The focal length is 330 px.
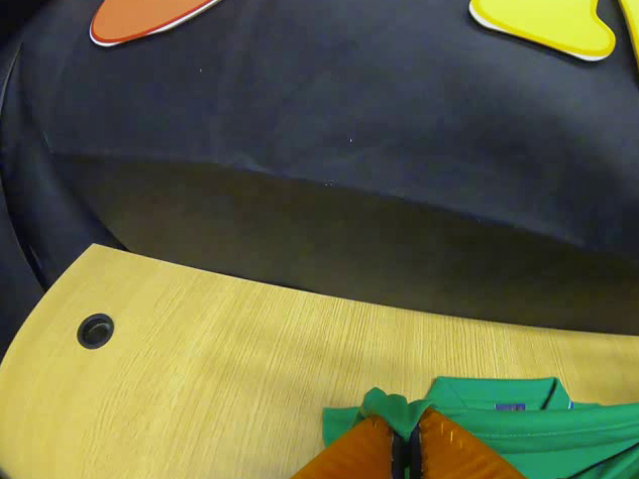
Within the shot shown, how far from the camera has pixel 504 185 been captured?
8.10 inches

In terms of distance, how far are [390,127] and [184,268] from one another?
1.053 ft

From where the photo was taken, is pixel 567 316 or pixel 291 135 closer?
pixel 291 135

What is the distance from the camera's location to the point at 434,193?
229 mm

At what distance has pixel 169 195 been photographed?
0.305 metres

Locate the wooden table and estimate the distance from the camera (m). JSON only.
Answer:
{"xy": [200, 399], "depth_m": 0.254}

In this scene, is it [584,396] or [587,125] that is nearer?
[587,125]

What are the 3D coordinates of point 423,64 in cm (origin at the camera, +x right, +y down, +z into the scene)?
(5.7, -13.3, 17.6)

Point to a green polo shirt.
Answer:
(594, 445)

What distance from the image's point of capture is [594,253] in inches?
8.37

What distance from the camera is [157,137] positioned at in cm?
26.2

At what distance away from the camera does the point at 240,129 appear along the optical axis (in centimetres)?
24.1

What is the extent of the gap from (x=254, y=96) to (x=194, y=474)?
1.115ft

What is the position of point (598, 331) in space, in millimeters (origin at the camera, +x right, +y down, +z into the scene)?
(366, 134, 295)

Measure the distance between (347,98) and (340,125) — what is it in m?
0.023

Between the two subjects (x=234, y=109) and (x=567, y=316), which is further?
(x=567, y=316)

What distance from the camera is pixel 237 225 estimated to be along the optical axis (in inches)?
12.35

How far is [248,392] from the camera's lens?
264mm

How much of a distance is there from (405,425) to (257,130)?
23.9cm
